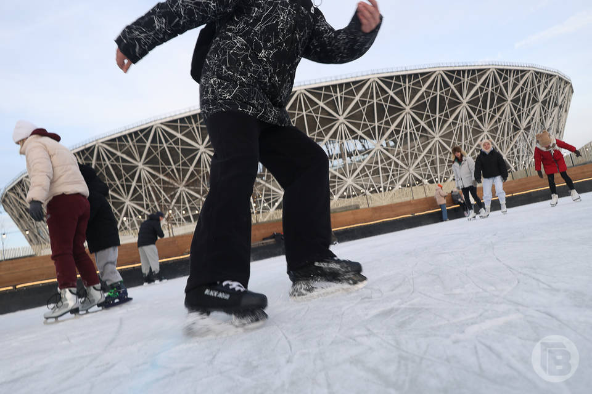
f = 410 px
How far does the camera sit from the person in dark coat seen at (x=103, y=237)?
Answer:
12.4 feet
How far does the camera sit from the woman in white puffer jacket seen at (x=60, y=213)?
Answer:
10.7 feet
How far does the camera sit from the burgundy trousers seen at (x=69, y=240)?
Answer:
10.7 feet
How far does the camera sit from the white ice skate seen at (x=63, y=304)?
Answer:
10.4 feet
